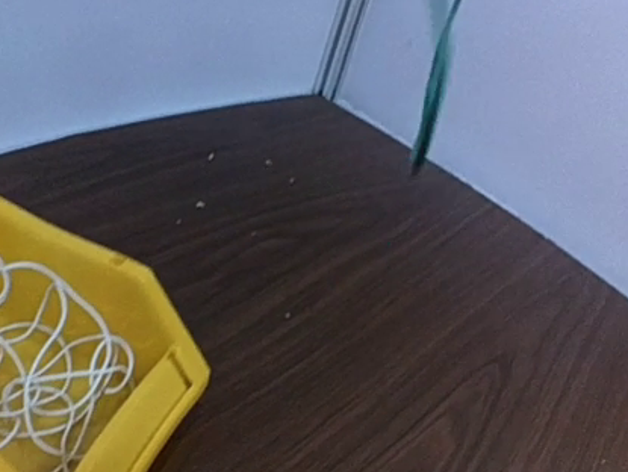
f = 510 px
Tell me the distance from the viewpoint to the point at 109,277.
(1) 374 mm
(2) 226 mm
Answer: 2
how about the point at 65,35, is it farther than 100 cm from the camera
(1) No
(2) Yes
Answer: 1
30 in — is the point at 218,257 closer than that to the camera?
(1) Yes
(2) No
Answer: 1
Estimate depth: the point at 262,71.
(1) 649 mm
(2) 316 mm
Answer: 1
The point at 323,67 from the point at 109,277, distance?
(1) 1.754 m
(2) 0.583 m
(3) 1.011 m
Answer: 2
